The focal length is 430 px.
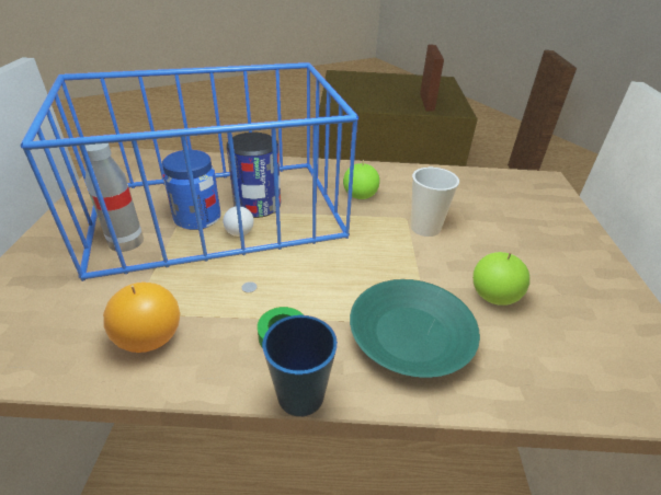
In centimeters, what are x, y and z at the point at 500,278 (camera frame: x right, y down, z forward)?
(19.7, 3.6, 50.0)

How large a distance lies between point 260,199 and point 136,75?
24.6 centimetres

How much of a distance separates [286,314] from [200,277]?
142mm

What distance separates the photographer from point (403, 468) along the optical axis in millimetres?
1033

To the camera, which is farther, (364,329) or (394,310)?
(394,310)

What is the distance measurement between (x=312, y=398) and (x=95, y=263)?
1.195ft

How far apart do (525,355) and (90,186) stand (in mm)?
547

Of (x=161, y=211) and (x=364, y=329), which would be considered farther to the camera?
(x=161, y=211)

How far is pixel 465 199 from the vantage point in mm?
732

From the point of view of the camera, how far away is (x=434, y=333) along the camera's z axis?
492 millimetres

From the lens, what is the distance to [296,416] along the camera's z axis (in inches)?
16.18

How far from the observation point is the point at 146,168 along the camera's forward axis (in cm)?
78.1

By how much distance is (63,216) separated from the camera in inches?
25.84

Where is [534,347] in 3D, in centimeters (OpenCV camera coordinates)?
(23.0, 11.3, 48.5)

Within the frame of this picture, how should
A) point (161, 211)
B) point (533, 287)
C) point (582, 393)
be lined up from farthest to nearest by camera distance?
point (161, 211)
point (533, 287)
point (582, 393)

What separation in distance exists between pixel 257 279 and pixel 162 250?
0.408ft

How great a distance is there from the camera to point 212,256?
58.1 cm

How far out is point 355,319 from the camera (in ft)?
1.591

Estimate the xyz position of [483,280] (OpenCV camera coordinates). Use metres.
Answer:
(0.182, 0.040, 0.512)

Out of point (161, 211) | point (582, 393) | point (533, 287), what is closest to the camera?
point (582, 393)

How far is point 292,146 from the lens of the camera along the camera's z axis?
2.399 meters

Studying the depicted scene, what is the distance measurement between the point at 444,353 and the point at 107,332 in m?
0.347

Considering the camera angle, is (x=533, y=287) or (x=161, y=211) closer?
(x=533, y=287)
